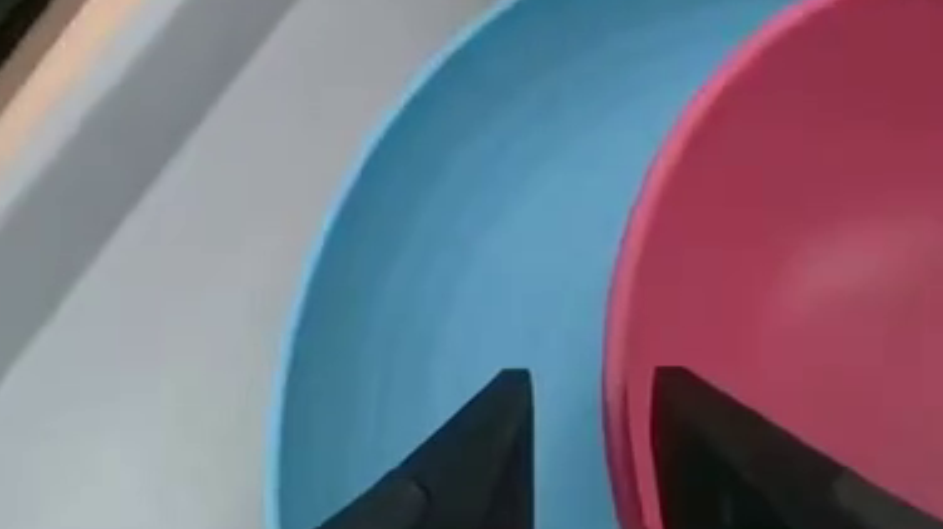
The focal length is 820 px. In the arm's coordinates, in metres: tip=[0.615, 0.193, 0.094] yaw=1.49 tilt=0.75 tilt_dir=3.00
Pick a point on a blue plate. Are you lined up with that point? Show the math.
Blue plate: pixel (422, 256)
Going straight down, the gripper lands at: (557, 480)
Gap right in the picture ~ -0.031 m
Gap up in the picture ~ 0.048 m
Picture right, in the arm's axes = (cos(yaw), sin(yaw)) = (cos(1.49), sin(1.49)) = (0.081, 0.997)
Picture up, in the arm's axes = (-sin(yaw), cos(yaw)) = (-0.997, 0.081)
Move = gap right * picture right + gap up * picture up = -0.031 * (0.081, 0.997) + 0.048 * (-0.997, 0.081) = (-0.050, -0.027) m
New position = tip + move = (0.615, 0.193) + (-0.050, -0.027) = (0.565, 0.166) m
Distance to move = sqrt((-0.050)**2 + (-0.027)**2) = 0.057 m
Lined up (within 0.02 m)? 0.057 >= 0.02, so no
